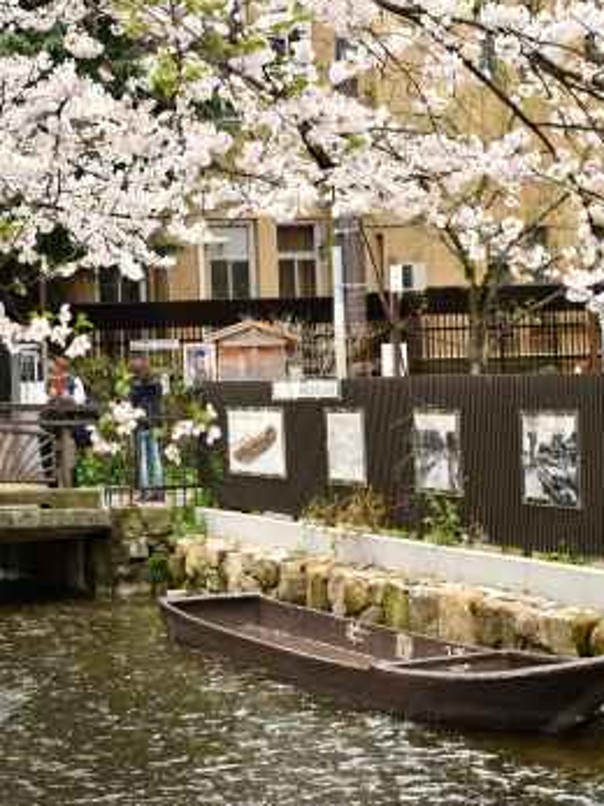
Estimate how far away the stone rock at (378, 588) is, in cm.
1945.3
